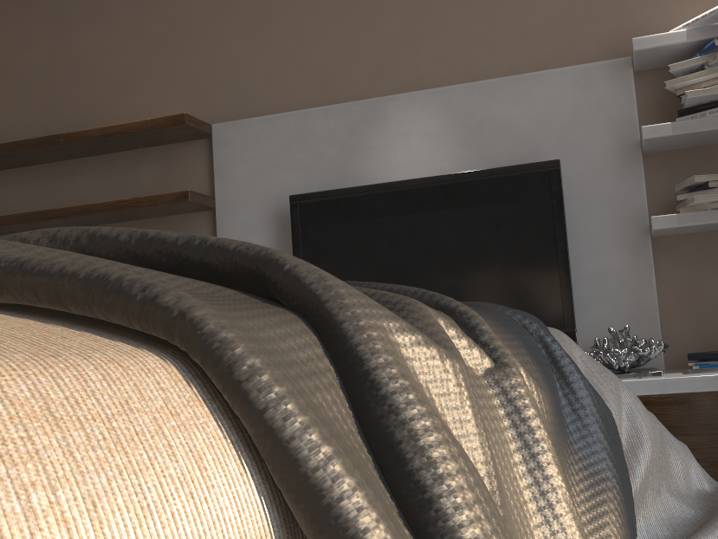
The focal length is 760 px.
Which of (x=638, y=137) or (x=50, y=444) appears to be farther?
(x=638, y=137)

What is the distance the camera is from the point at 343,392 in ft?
1.40

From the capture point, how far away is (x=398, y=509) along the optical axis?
39 cm

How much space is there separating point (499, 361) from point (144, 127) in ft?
9.91

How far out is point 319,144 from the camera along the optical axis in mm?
3267

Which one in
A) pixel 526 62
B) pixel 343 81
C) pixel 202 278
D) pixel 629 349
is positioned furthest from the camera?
pixel 343 81

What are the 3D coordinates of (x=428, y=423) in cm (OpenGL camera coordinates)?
(4, -8, -41)

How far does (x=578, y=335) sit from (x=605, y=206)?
0.50 m

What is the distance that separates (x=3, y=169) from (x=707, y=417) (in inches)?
132

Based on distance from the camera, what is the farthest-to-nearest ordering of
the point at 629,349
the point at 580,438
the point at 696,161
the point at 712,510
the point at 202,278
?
the point at 696,161 → the point at 629,349 → the point at 712,510 → the point at 580,438 → the point at 202,278

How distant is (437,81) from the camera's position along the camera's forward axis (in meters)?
3.14

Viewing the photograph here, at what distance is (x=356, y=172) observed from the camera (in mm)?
3195

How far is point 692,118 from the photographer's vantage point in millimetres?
2563

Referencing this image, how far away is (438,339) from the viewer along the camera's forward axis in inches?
20.3

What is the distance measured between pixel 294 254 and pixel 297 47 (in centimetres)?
95

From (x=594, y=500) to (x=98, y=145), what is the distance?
10.8ft

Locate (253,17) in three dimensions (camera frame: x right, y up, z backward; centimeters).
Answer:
(-46, 112, -348)

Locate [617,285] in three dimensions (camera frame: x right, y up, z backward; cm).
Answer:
(97, -6, -277)

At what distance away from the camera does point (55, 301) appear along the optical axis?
0.42 m

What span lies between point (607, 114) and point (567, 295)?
73cm

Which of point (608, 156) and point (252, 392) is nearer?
point (252, 392)

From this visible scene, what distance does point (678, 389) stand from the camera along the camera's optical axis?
7.52 ft

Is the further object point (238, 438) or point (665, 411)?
point (665, 411)
